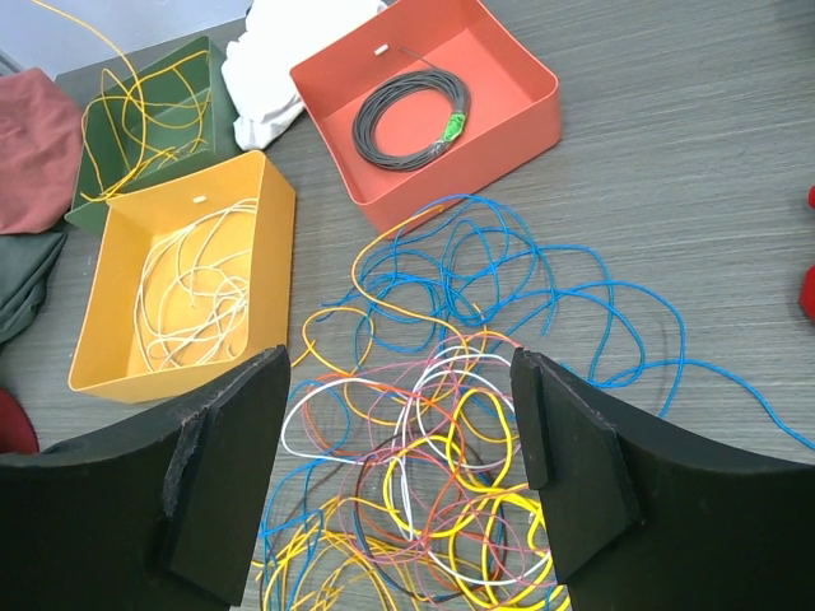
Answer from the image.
<question>Estimate depth: the yellow tray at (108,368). Tell me briefly.</question>
<answer>Roughly 45.8 cm from the viewpoint.</answer>
<question>How much lateral travel brings the tool tip in line with the yellow tray? Tell me briefly.</question>
<answer>Around 27.6 cm to the left.</answer>
